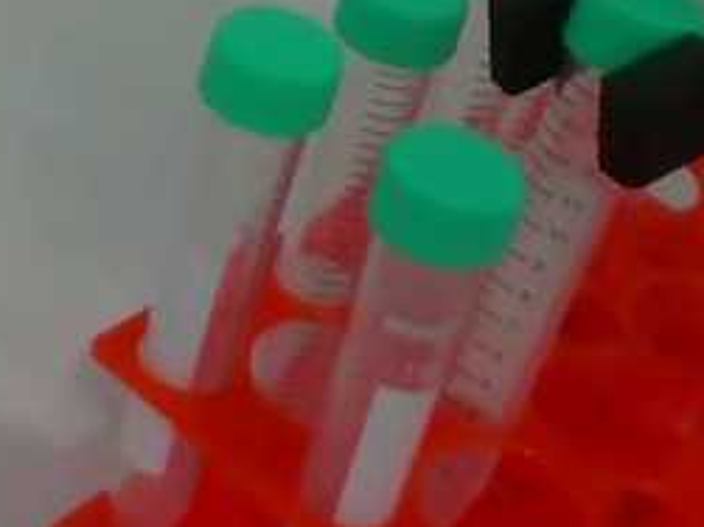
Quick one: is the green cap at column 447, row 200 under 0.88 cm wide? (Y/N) N.
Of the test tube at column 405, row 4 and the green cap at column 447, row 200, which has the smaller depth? The green cap.
